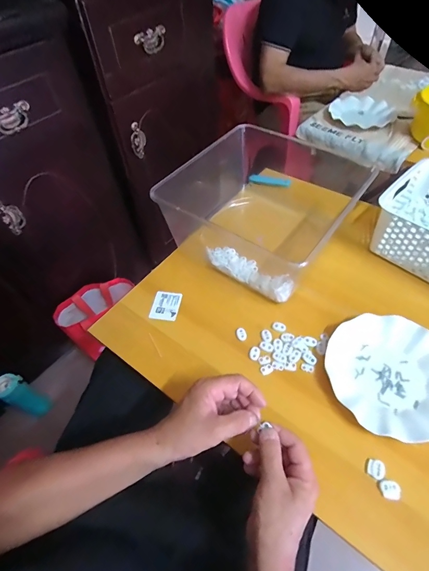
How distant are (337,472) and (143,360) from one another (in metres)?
0.339

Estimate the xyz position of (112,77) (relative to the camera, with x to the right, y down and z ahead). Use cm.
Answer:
(-22.5, -46.0, 68.6)

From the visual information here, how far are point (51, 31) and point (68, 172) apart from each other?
265 millimetres

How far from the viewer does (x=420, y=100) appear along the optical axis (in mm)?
793

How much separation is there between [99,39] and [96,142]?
0.202 m

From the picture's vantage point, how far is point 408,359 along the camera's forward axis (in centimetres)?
47.3

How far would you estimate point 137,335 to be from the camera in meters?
0.539

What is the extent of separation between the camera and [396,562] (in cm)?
39.6

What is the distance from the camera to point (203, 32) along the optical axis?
85.9 cm

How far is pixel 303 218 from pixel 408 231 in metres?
0.210

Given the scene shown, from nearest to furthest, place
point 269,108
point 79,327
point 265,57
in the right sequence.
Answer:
point 79,327 → point 265,57 → point 269,108

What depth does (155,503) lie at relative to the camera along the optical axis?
0.413m

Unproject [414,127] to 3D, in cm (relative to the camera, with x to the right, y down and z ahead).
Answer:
(53.6, -42.3, 83.2)

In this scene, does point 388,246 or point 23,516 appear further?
point 388,246

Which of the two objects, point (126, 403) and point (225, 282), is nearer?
point (126, 403)

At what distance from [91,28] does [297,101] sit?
27.60 inches

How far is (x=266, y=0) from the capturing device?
107.4 cm

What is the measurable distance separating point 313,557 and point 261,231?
91.9 centimetres

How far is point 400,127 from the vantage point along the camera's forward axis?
2.880 feet

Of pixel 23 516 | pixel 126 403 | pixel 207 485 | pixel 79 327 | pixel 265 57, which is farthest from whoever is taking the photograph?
pixel 265 57

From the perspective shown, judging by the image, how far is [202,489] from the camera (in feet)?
1.391

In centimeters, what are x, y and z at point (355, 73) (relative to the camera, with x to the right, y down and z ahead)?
(46.3, -69.9, 102.1)

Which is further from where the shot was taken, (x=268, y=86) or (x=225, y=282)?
(x=268, y=86)
